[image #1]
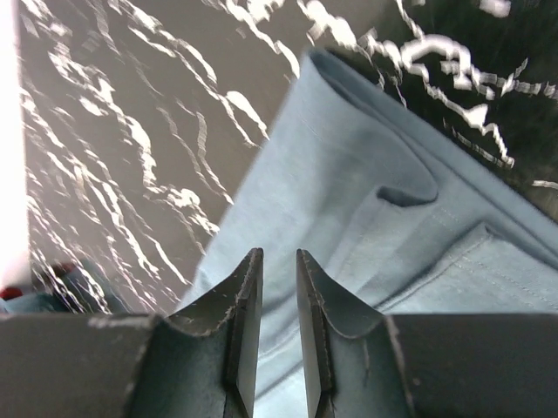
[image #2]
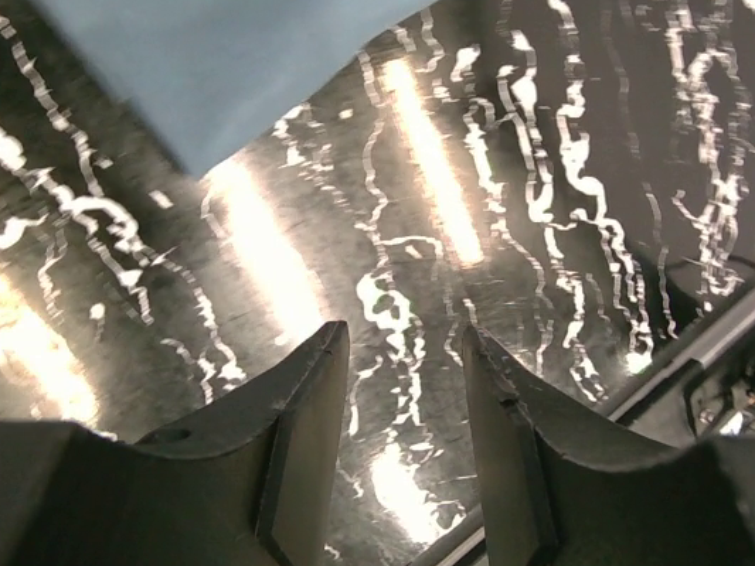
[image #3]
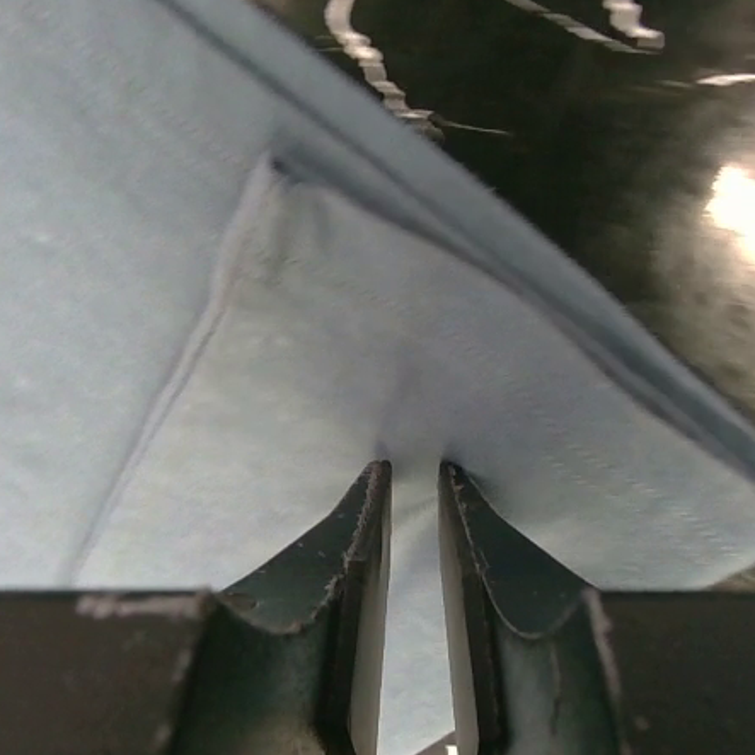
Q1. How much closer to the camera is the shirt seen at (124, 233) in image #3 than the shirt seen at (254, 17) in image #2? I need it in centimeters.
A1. 10.5

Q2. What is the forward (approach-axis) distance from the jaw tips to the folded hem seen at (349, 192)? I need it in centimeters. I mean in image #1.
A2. 4.7

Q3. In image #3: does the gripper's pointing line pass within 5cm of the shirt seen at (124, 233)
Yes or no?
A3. no

